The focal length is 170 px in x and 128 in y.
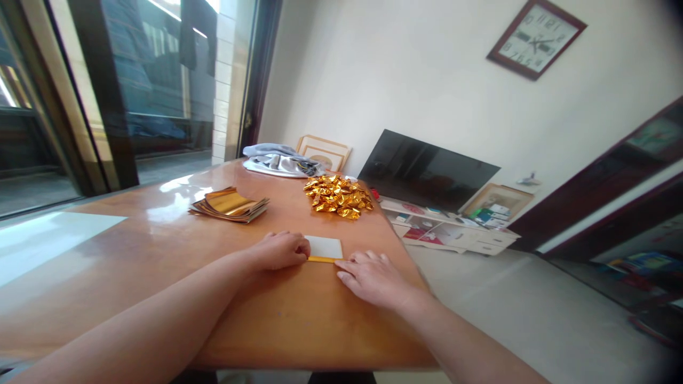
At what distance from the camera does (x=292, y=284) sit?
0.33 meters

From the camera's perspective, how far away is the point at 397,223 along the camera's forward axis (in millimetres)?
1618

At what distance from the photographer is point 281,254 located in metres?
0.30

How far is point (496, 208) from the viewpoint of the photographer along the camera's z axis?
2.04 metres

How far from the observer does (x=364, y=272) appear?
0.31m

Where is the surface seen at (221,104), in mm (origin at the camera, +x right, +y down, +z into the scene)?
(-847, -852, 1184)

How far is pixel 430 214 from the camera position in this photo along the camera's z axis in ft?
5.82

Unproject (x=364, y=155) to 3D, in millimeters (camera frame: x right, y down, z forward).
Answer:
(303, -795, 2458)

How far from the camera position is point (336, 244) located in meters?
0.46

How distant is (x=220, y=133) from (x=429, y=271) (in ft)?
8.36

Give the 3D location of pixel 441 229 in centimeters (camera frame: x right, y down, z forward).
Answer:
(108.9, 47.0, 188.2)

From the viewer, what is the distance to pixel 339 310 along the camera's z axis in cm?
29.2

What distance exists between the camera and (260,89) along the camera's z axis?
3.779 feet

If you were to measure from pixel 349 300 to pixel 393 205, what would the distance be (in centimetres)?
146.1

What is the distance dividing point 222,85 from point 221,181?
97.2 cm

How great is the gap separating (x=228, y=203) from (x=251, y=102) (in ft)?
3.84

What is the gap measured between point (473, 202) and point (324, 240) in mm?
2317
